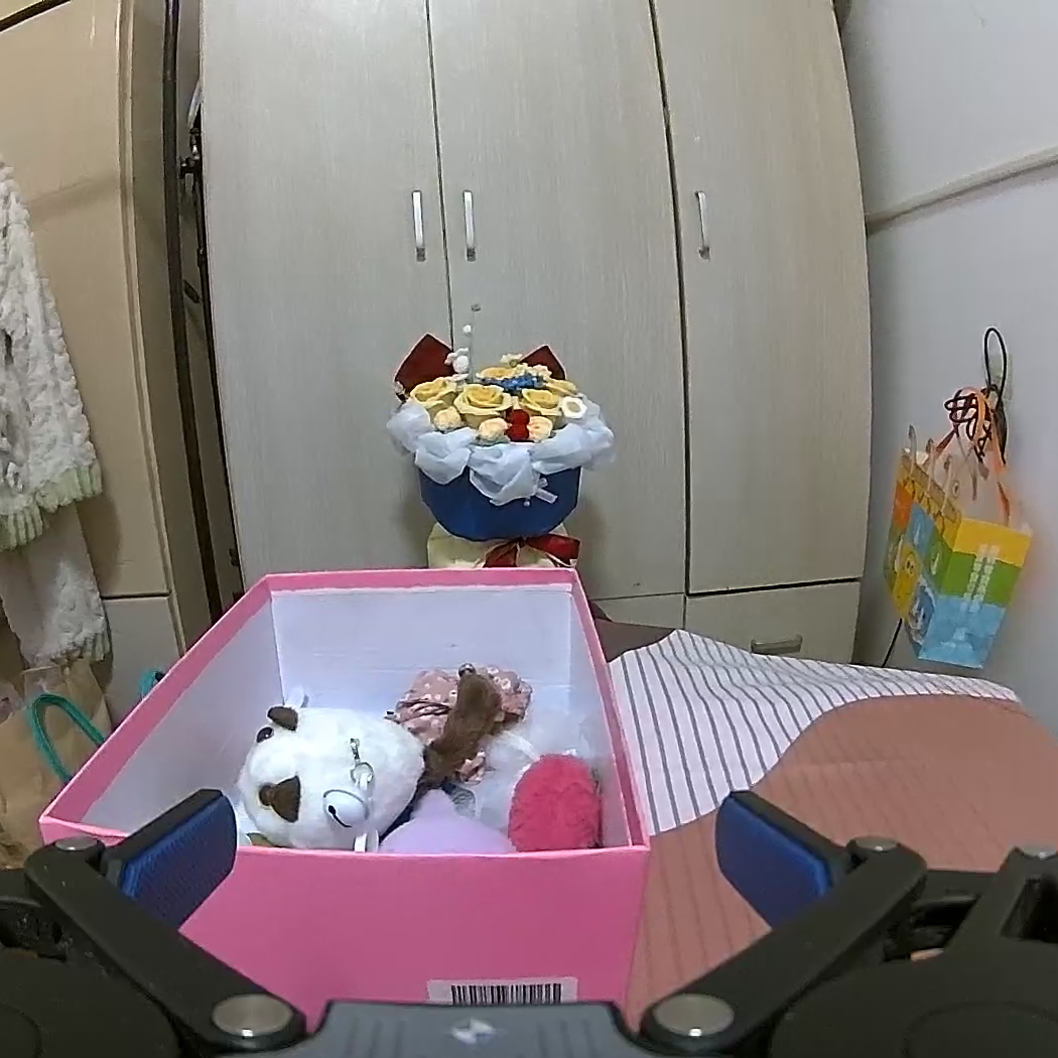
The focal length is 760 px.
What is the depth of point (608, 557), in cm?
114.9
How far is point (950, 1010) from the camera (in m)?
0.053
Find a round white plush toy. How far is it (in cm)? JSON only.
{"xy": [321, 780], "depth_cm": 31.0}
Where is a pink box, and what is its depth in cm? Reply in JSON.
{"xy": [316, 925], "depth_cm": 21.9}
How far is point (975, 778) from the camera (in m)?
0.391
